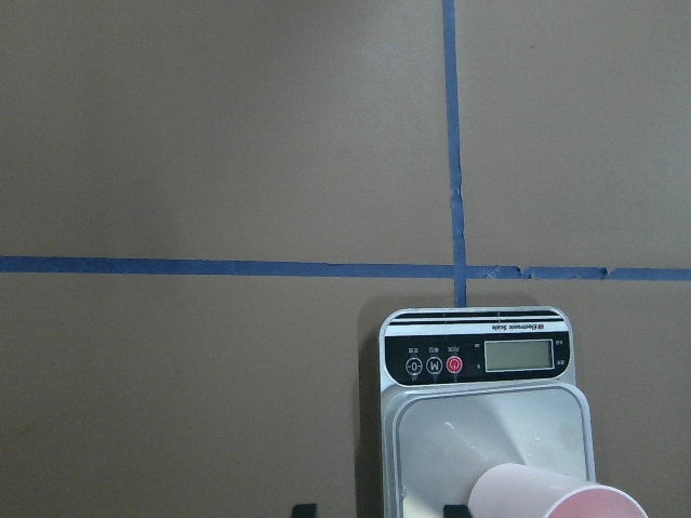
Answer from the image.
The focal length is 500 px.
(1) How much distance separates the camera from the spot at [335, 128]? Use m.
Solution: 0.37 metres
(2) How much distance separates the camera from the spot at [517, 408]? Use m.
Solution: 0.34 metres
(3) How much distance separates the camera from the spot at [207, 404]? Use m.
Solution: 0.32 metres
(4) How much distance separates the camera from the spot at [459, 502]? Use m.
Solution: 0.32 metres
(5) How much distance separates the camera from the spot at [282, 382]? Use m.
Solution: 0.34 metres
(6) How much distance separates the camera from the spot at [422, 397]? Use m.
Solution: 0.32 metres
